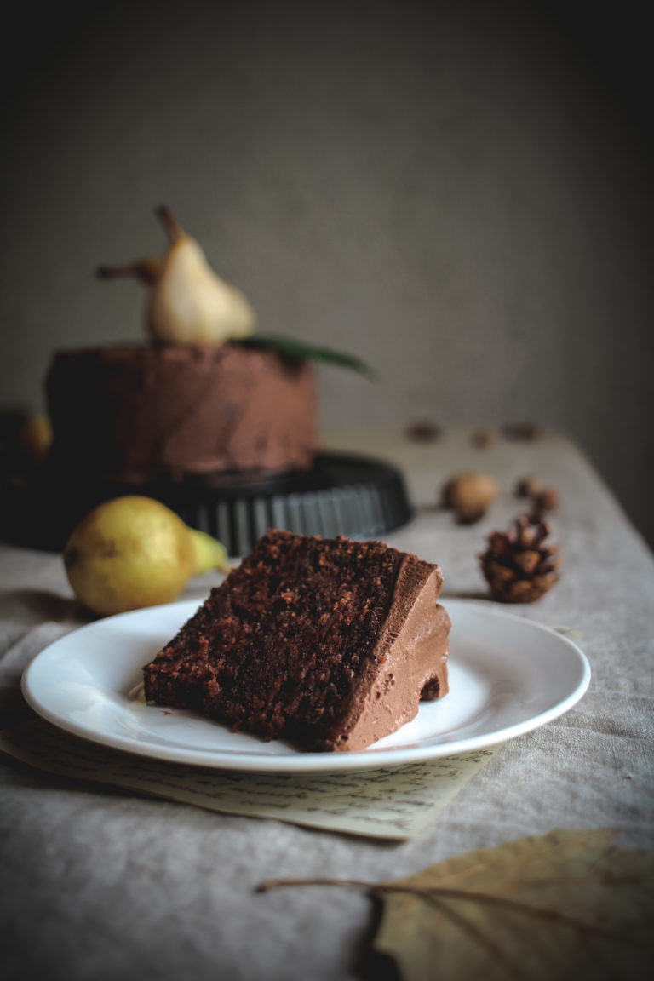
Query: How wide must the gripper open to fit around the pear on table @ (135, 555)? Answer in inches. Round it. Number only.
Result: 2
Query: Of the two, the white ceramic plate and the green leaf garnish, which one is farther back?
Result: green leaf garnish
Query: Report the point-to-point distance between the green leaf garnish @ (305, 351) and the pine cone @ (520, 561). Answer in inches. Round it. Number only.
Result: 8
